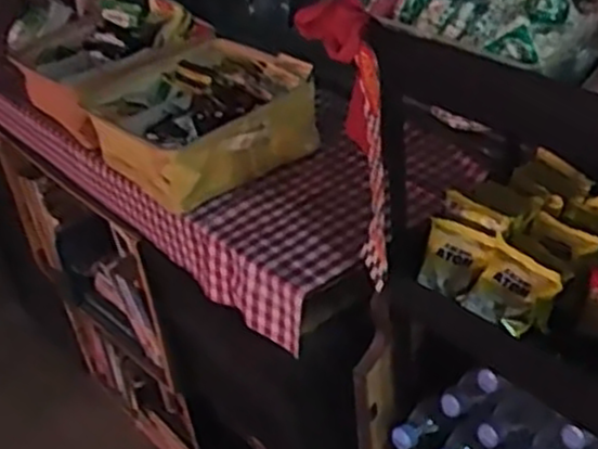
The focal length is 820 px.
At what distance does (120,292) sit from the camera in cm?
164.1

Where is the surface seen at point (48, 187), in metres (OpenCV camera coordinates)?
(-0.530, -0.077, 1.819)

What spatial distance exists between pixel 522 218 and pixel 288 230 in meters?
0.332

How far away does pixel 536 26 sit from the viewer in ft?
2.329

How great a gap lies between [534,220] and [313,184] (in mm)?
395

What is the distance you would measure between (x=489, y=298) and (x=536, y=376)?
4.32 inches

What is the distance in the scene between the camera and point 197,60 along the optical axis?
4.833 feet

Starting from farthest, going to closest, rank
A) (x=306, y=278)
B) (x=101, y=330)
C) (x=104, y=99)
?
(x=101, y=330) → (x=104, y=99) → (x=306, y=278)

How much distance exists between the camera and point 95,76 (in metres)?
1.430

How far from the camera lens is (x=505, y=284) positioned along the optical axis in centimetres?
91.3

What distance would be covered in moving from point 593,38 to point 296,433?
87.8 centimetres

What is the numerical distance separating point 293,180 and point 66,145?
464 mm

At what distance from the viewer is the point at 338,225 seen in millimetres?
1153

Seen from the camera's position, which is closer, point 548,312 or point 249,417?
point 548,312

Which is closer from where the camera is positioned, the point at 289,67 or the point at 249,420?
the point at 289,67

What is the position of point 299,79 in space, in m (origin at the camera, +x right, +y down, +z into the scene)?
(0.002, -0.222, 1.287)

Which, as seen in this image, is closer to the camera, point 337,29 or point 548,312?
point 337,29

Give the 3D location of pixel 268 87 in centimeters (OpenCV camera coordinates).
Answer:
(-4.6, -21.2, 130.1)

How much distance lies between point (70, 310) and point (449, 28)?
156.9 centimetres

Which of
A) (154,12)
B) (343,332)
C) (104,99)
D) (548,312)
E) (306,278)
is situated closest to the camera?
(548,312)

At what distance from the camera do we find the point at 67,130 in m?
1.504

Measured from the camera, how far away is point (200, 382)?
61.80 inches

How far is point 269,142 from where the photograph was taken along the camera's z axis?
1.256 metres
